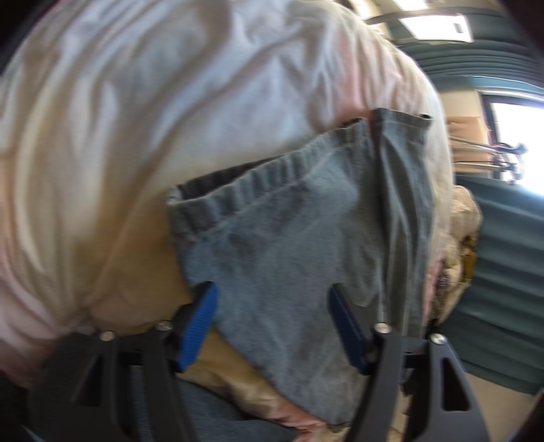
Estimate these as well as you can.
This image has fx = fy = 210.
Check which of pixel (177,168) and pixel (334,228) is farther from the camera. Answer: pixel (334,228)
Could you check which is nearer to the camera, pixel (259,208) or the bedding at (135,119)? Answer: the bedding at (135,119)
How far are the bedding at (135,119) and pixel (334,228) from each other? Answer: 18.1 cm
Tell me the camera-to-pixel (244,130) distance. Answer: 12.7 cm
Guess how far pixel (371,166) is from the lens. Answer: 19.6 cm
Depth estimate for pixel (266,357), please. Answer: 19.0 cm
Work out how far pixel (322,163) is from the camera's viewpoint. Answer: 15.4 cm
